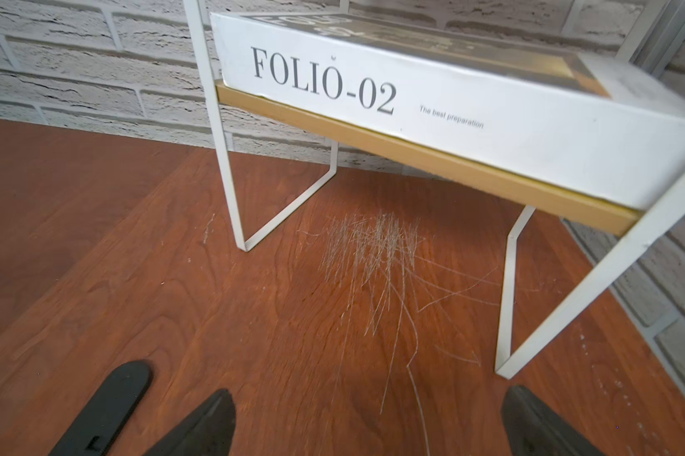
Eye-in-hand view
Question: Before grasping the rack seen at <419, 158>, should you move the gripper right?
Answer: yes

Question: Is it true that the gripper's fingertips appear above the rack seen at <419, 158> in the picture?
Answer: no

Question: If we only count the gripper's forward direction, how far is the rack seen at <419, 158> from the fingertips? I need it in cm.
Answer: 11.8 cm

